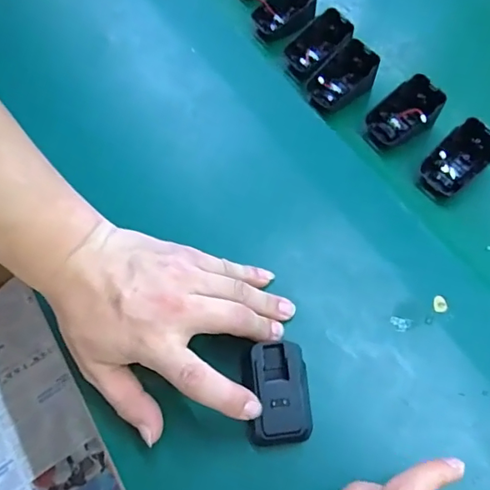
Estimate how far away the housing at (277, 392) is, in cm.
33.8
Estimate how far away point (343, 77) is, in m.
0.47
